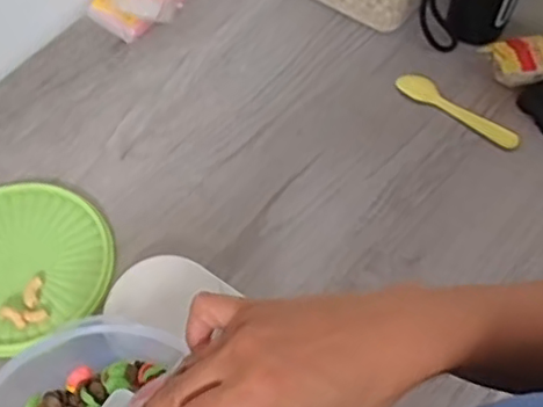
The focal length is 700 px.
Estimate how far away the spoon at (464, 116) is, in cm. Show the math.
Edges: (397, 77), (520, 143)
True size across the line of sight ≈ 16.3 cm
Apparent size = sqrt((520 - 397)^2 + (143 - 77)^2) = 140 px
Distance = focal length * true size / apparent size = 700 * 16.3 / 140 = 81.5 cm
